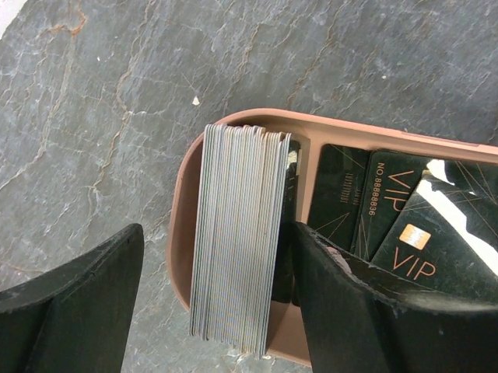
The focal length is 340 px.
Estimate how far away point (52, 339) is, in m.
0.067
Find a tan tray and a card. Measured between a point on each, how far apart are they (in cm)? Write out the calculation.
Tan tray: at (351, 137), depth: about 15.9 cm
Card: at (344, 159), depth: about 16.2 cm
Difference in the image plane: about 1.0 cm
Depth difference = 16.2 - 15.9 = 0.3 cm
Distance = sqrt(difference in the image plane^2 + depth difference^2) = sqrt(1.0^2 + 0.3^2) = 1.0 cm
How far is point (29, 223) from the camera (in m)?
0.225
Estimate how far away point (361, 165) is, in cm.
16.0
